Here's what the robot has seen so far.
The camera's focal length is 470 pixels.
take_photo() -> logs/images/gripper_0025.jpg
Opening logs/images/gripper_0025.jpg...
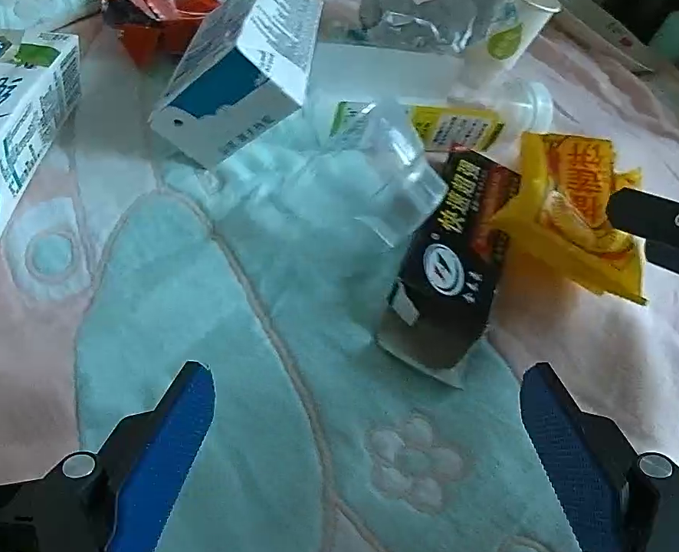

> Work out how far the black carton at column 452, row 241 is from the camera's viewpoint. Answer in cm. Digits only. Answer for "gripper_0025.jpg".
20.8
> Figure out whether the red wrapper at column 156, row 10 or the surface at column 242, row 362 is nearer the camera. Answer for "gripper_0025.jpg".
surface at column 242, row 362
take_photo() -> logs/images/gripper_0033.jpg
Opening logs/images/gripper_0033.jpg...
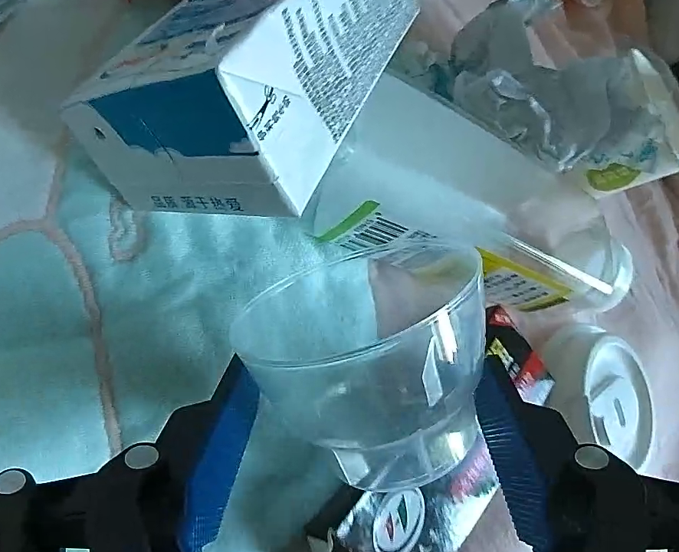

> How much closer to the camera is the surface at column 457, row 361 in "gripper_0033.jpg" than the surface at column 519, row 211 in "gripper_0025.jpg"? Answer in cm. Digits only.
10.0
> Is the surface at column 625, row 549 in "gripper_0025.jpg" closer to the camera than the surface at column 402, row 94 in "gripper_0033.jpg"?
yes
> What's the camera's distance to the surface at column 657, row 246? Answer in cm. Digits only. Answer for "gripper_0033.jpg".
30.8
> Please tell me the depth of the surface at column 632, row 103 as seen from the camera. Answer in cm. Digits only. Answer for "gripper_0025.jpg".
38.2
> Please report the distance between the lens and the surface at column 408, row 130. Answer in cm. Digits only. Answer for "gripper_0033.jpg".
15.3
